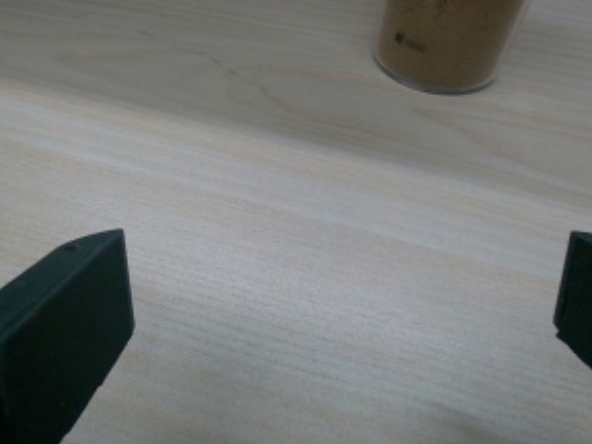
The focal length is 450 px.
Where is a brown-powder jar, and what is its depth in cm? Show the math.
Location: (455, 7)
Endpoints: (381, 29), (512, 29)
Size in the image = 512 − 381 = 131 px
Physical size ≈ 5.6 cm
Distance = focal length × physical size ÷ size in the image = 450 × 5.6 ÷ 131 = 19.2 cm
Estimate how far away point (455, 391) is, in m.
0.118
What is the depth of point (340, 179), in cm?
16.7
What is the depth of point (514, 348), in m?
0.127
